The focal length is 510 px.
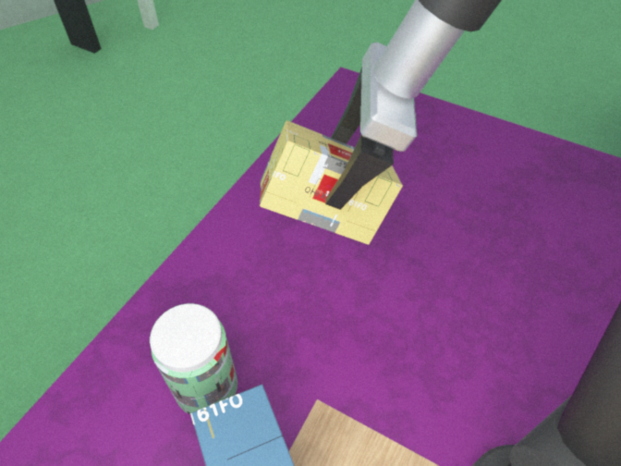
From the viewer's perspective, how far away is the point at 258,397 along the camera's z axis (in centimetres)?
45.5

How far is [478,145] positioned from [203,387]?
639 millimetres

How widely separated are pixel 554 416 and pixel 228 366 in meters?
0.322

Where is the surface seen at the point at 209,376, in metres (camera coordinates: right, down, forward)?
(-0.106, 0.150, 0.524)

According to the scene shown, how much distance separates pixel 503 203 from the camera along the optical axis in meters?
0.824

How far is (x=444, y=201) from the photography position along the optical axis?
2.712ft

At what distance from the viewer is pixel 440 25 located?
0.385 metres

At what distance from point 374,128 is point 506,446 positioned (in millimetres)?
385

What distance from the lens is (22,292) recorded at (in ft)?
5.524

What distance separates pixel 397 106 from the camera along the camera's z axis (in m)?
0.429

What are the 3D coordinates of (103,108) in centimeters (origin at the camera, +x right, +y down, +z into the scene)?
(-94.9, -56.8, 228.5)

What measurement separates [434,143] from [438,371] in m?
0.428

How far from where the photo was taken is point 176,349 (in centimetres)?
50.4

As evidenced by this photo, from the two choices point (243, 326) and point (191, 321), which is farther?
point (243, 326)

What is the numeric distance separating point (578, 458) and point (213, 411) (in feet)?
0.943

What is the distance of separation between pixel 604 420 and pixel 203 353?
341 millimetres

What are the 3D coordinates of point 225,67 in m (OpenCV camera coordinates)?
(-0.423, -0.818, 2.489)

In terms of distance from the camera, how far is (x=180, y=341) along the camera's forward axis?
20.07 inches

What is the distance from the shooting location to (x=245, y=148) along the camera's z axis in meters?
2.130

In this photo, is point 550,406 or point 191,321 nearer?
point 191,321
